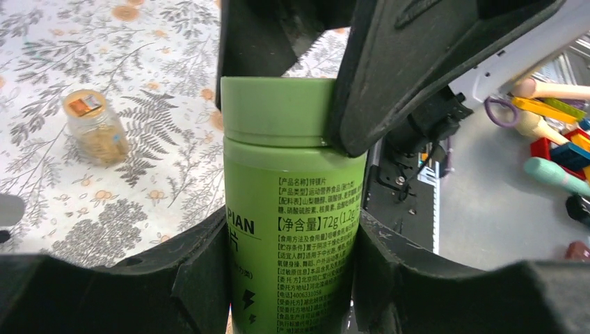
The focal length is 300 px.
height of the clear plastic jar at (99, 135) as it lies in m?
0.096m

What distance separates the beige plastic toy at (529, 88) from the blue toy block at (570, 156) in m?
0.192m

